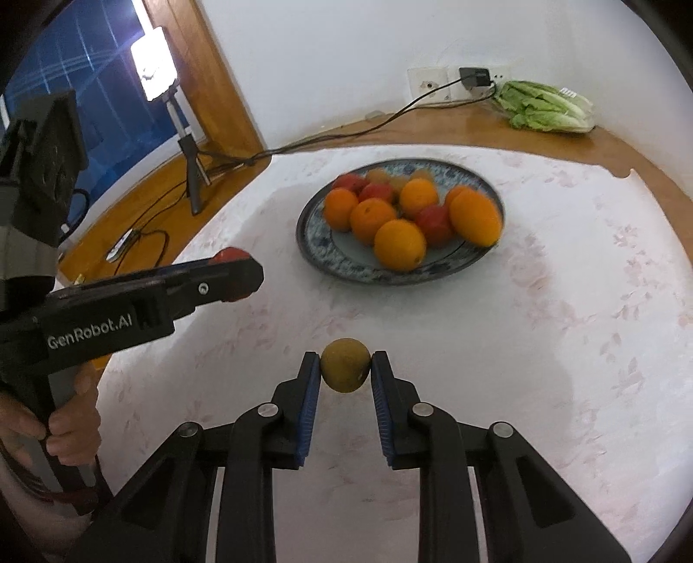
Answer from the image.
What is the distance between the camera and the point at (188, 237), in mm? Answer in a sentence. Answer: The point at (188, 237) has a depth from the camera of 348 millimetres.
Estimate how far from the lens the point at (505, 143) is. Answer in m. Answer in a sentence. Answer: The z-distance from the camera to the point at (505, 143) is 0.288 metres.
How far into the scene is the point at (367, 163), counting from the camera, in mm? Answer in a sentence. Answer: From the viewpoint of this photo, the point at (367, 163) is 313 millimetres away.
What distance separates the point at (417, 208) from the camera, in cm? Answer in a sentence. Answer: The depth of the point at (417, 208) is 18.9 centimetres.
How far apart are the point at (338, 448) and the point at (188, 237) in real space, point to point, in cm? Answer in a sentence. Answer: The segment joining the point at (338, 448) and the point at (188, 237) has a length of 36.3 centimetres.
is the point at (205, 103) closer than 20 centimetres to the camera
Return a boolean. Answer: False
